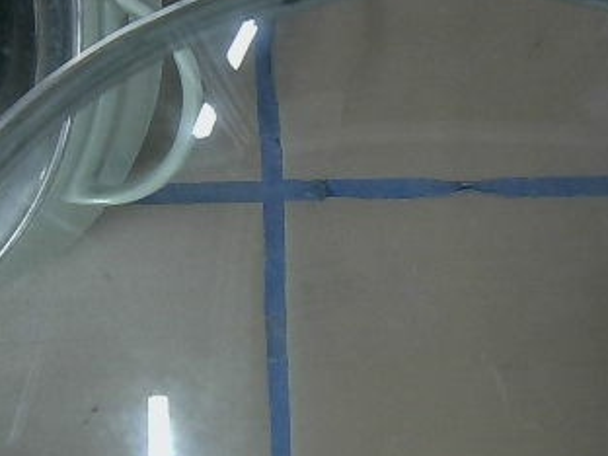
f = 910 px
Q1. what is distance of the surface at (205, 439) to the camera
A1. 18.1 inches

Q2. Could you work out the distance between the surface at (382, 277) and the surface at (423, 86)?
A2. 3.7 inches

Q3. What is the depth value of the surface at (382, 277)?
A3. 17.3 inches

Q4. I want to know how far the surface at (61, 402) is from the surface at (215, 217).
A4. 4.7 inches

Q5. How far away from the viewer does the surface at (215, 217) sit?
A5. 17.2 inches

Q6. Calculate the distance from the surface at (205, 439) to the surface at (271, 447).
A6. 1.3 inches

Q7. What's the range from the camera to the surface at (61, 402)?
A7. 17.8 inches

